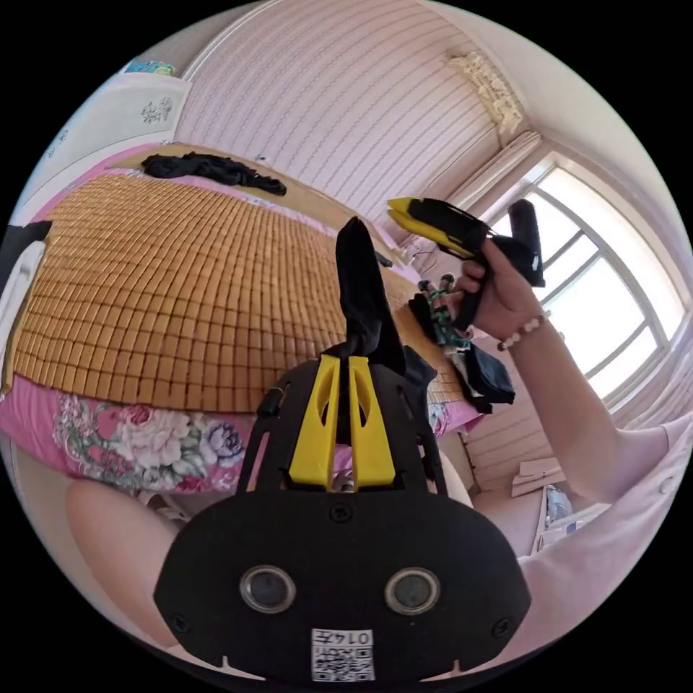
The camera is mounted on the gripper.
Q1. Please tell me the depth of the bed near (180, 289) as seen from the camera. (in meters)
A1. 0.270 meters

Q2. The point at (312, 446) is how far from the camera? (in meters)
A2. 0.069 meters

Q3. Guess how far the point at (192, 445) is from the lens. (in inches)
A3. 7.5 inches

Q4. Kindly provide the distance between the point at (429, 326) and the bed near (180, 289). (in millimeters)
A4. 824 millimeters

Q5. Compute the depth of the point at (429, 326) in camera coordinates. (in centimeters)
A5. 80.2 centimeters

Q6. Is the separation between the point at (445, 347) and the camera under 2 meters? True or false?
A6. True

